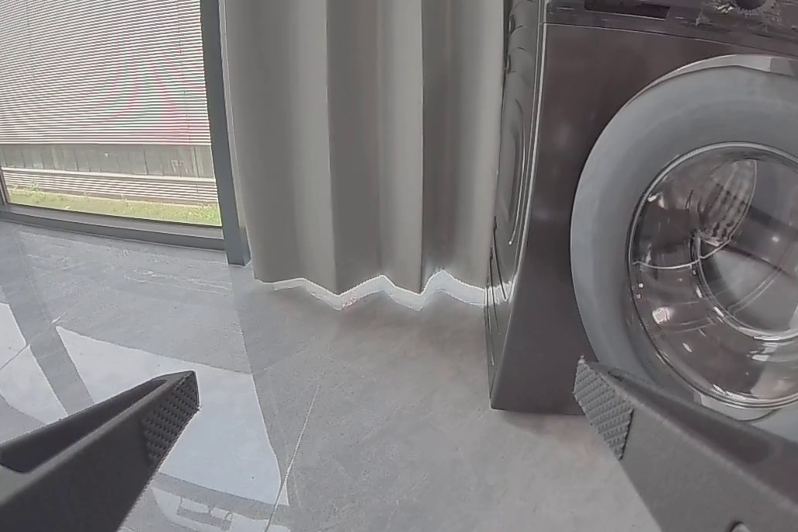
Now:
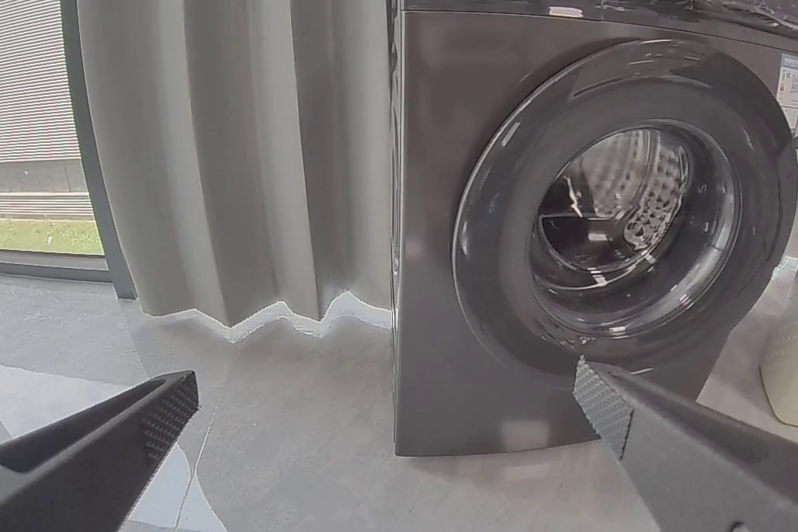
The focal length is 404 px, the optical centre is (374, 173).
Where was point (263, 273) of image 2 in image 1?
[372, 249]
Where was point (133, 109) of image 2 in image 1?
[269, 92]
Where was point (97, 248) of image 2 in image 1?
[214, 218]
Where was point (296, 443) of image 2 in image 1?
[401, 395]
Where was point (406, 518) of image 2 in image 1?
[499, 463]
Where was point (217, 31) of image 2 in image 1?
[351, 28]
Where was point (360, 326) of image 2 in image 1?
[453, 301]
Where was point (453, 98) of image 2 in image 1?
[579, 94]
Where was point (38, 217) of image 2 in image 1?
[150, 189]
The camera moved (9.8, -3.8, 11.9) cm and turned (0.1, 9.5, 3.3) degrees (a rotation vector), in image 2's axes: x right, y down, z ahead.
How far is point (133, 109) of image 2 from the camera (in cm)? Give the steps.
In image 1: (269, 92)
Lens distortion: too large to triangulate
Estimated depth ≈ 80.3 cm
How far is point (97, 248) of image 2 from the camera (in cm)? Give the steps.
In image 1: (214, 218)
Lens distortion: too large to triangulate
Estimated depth ≈ 119.4 cm
